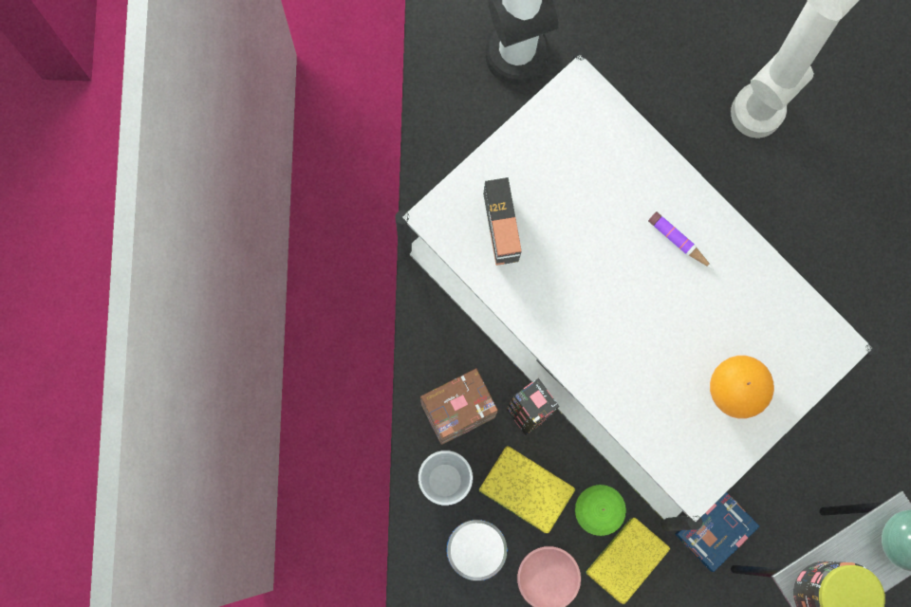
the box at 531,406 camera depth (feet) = 6
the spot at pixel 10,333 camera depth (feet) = 10
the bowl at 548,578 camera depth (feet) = 6
